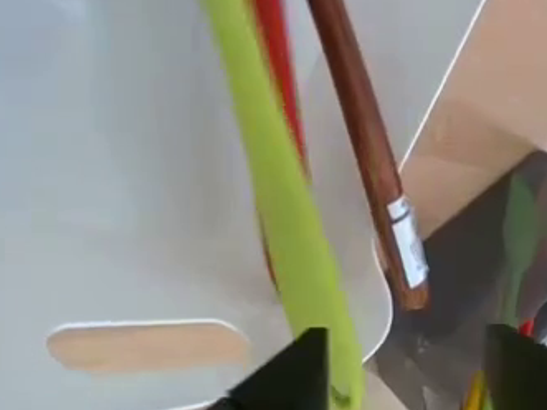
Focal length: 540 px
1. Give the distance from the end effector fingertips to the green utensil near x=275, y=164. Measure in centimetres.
~5.6 cm
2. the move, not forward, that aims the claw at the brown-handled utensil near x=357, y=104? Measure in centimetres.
0.9 cm to the left, 4.2 cm up
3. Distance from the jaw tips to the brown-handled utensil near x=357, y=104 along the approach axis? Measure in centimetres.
~6.0 cm
